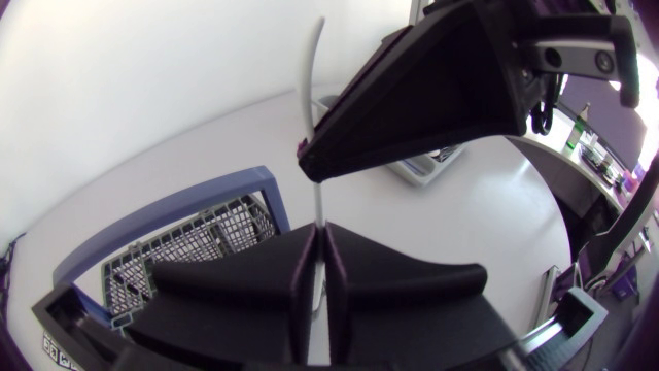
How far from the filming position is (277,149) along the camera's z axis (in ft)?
1.71

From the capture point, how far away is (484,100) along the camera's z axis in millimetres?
62

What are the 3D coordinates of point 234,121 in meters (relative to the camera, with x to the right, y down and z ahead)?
(-0.240, -0.132, 0.615)

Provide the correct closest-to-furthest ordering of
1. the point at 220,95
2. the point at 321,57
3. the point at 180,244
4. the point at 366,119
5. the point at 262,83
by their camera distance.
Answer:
the point at 366,119, the point at 180,244, the point at 220,95, the point at 262,83, the point at 321,57

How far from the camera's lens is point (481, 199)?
16.82 inches

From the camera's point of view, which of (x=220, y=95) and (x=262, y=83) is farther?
(x=262, y=83)

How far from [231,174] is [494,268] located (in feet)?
1.44

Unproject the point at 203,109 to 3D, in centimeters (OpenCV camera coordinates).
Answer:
(-33.3, -16.7, 59.6)

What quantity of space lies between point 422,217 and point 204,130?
1.866 feet

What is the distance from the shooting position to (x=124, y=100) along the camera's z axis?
405 millimetres

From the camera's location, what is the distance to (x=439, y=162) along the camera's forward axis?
468 millimetres

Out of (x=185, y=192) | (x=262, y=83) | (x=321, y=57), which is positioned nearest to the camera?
(x=185, y=192)

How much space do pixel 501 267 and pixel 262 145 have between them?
56.9 centimetres

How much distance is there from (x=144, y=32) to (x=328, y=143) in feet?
1.92

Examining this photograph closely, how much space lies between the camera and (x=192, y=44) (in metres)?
0.47

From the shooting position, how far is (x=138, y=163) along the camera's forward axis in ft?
1.53

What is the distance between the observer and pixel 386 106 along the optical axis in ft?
0.23

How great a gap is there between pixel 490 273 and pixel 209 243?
433 mm

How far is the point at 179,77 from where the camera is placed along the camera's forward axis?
494 mm

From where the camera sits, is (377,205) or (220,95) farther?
(220,95)

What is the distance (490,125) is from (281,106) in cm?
66.4

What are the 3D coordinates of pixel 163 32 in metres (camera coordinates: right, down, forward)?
(-0.374, -0.324, 0.394)

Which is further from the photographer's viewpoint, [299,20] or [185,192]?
[299,20]
